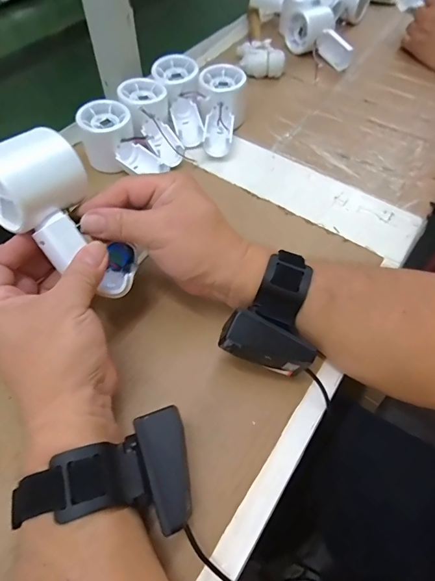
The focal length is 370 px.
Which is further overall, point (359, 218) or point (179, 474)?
point (359, 218)

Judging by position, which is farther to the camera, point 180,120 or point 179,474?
point 180,120

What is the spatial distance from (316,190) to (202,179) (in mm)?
136

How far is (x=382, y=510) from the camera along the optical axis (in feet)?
1.50

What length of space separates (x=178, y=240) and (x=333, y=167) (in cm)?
27.8

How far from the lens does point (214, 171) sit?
46.1 centimetres

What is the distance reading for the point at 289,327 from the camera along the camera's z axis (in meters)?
0.29

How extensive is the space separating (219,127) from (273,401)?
33.7cm

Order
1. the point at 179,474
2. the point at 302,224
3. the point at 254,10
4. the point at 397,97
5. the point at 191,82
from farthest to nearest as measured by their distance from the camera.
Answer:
the point at 254,10 > the point at 397,97 > the point at 191,82 > the point at 302,224 > the point at 179,474

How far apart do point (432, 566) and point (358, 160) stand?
0.48 m

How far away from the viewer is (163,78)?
474 millimetres

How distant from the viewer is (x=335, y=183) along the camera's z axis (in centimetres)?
44.5

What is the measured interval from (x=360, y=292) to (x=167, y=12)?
4.606ft

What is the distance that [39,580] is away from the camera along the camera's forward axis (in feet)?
0.60

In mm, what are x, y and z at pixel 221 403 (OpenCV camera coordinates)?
(3, 92, 304)

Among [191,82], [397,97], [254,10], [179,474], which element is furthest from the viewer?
[254,10]

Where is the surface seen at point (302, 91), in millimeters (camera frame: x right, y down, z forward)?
(127, -298, 562)

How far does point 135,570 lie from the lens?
197mm

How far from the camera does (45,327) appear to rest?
224 mm

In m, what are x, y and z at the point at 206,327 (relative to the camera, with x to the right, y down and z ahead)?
(-0.010, 0.033, 0.337)

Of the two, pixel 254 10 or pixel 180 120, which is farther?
pixel 254 10

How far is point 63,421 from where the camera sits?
8.57 inches

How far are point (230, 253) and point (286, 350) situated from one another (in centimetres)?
8.4
